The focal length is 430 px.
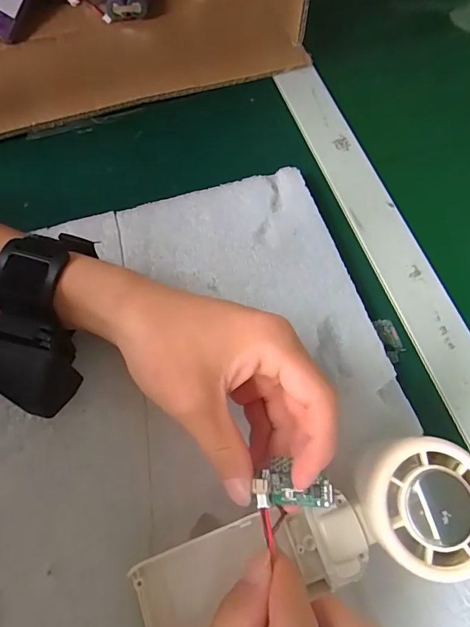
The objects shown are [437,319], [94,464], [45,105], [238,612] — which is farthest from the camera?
[45,105]

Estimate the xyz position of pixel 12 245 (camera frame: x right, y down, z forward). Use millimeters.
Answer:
(-117, -37, 225)

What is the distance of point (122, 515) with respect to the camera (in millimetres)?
244

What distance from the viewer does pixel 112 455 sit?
0.828 ft

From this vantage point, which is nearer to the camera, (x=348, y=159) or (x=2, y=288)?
(x=2, y=288)

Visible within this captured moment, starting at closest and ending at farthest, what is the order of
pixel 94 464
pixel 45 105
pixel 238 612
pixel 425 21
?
pixel 238 612 < pixel 94 464 < pixel 45 105 < pixel 425 21

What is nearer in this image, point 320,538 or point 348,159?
point 320,538

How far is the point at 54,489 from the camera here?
244mm

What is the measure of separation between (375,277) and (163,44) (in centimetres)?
27.7

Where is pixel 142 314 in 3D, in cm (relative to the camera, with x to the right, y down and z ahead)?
(-4.4, -0.1, 20.9)

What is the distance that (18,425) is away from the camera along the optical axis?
25.4 cm

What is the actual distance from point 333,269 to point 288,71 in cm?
20.2

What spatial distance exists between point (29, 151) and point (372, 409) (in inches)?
12.34

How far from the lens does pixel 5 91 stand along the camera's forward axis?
13.01 inches

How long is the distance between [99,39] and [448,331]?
0.38 meters

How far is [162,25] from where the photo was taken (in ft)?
1.22

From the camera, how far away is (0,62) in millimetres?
344

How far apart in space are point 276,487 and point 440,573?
75 millimetres

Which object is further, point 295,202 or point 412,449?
point 295,202

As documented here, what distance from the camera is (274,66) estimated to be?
1.178 feet

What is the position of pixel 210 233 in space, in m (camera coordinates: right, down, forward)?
(-0.016, -0.057, 0.295)

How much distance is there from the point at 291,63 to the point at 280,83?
1.9cm

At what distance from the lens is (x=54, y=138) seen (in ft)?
1.09
